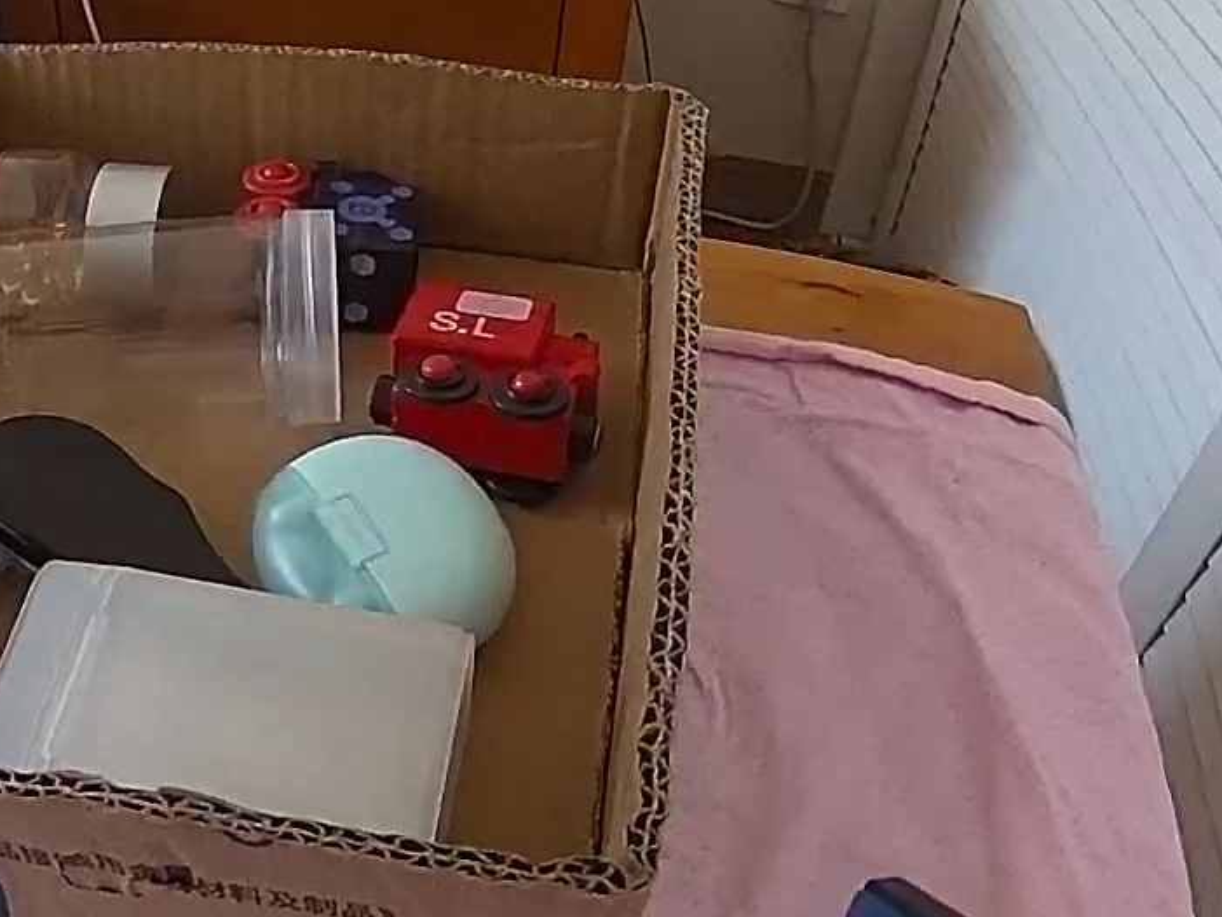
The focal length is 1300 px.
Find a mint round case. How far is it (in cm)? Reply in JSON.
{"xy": [384, 541], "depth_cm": 26.5}
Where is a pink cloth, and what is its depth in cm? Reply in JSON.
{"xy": [895, 642], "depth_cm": 30.7}
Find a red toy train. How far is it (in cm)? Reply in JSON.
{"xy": [488, 384], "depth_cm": 29.5}
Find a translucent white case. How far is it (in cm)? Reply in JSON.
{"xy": [232, 694], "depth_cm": 22.1}
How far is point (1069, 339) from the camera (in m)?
0.841
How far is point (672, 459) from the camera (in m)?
0.233
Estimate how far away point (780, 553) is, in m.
0.326
